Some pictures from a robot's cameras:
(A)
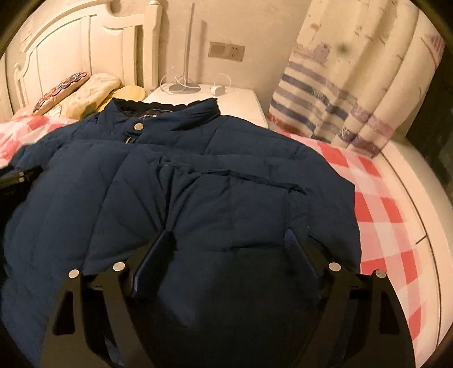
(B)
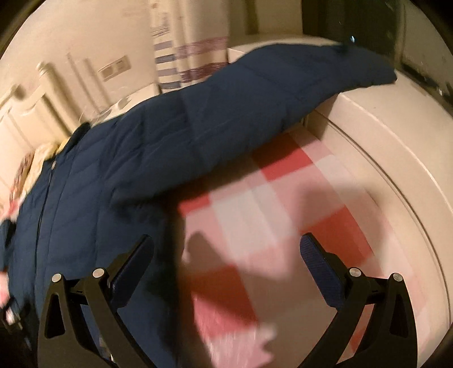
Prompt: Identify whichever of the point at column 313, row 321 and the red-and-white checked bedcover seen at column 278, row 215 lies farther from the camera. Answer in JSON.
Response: {"result": "red-and-white checked bedcover seen at column 278, row 215"}

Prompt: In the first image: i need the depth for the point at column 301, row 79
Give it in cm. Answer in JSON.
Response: {"result_cm": 51.1}

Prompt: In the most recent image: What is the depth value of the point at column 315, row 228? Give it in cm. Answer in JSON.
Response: {"result_cm": 13.8}

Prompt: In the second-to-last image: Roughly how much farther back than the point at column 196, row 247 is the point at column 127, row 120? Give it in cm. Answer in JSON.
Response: {"result_cm": 10.6}

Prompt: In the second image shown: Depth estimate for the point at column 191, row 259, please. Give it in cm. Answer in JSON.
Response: {"result_cm": 14.1}

